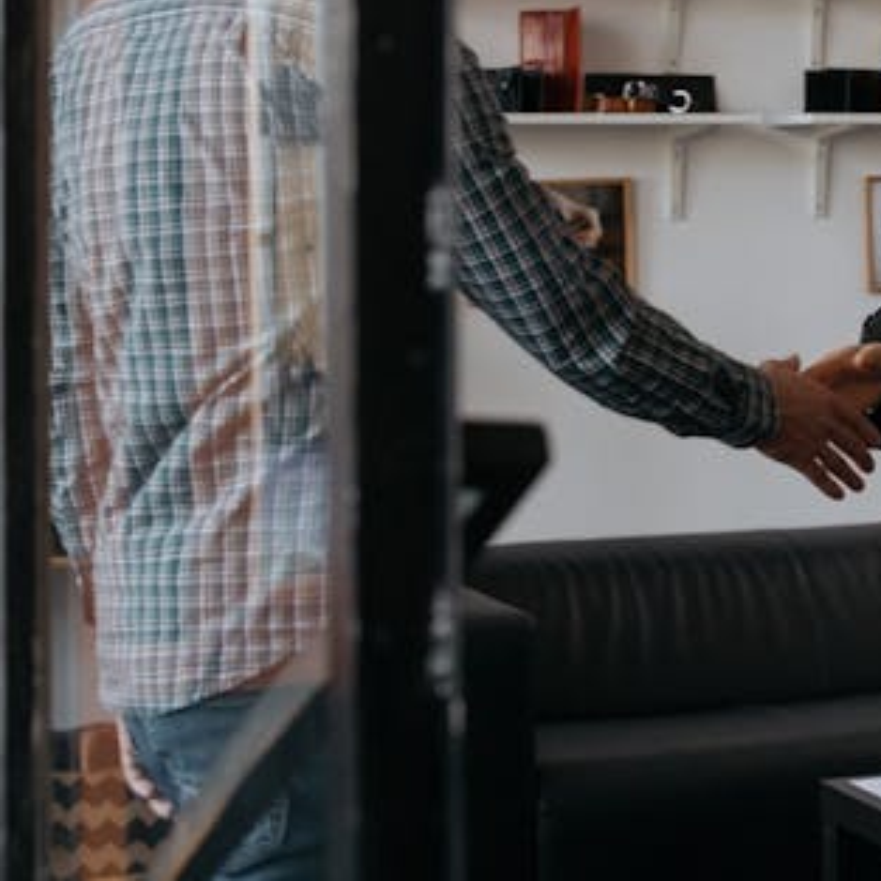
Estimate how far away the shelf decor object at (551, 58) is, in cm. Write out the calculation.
Opposite edges: (550, 9), (549, 111)
Physical size ≈ 22.3 cm
Size in the image = √((550 − 549)² + (111 − 9)²) = 102 px
Focal length ≈ 2420 px
Distance = focal length × physical size / size in the image = 2420 × 22.3 / 102 = 529.1 cm
